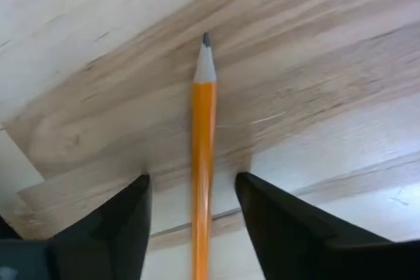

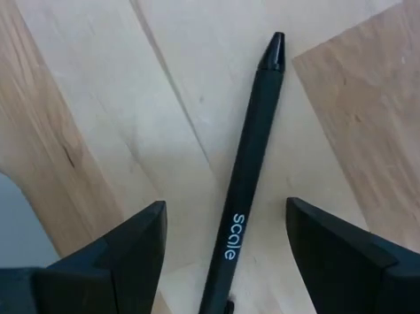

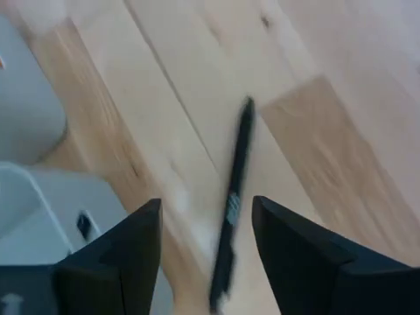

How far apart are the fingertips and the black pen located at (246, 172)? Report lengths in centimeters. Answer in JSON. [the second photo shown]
{"result_cm": 1.8}
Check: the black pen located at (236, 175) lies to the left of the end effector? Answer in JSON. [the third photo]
{"result": false}
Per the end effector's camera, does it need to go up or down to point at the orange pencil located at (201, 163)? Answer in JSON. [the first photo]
{"result": "up"}
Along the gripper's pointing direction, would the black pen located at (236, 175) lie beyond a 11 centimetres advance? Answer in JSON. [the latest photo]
{"result": false}
